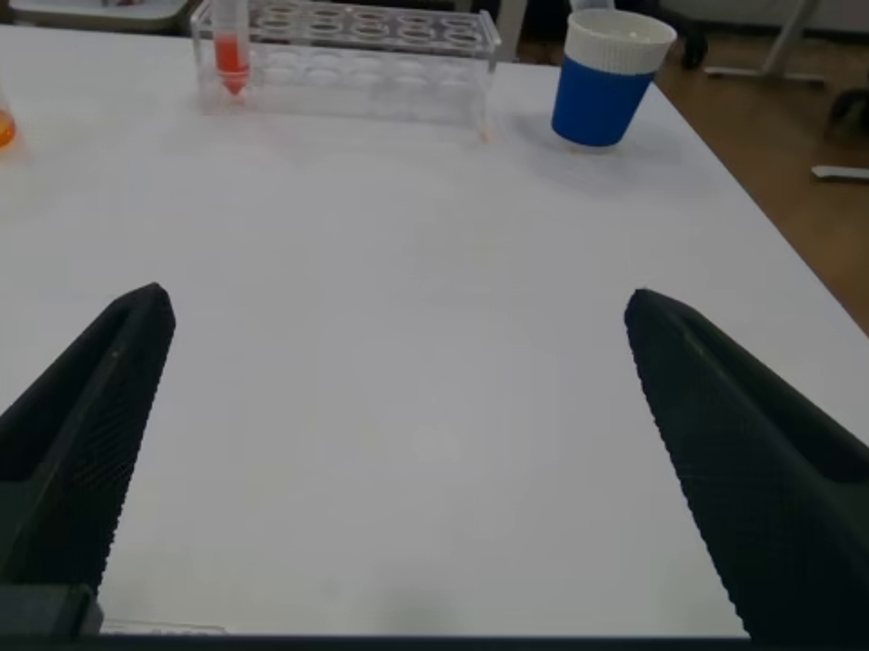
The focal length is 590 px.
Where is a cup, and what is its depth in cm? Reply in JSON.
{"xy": [620, 42], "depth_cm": 41.6}
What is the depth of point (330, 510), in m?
0.245
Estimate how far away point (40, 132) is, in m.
0.460
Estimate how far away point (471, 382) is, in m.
0.300
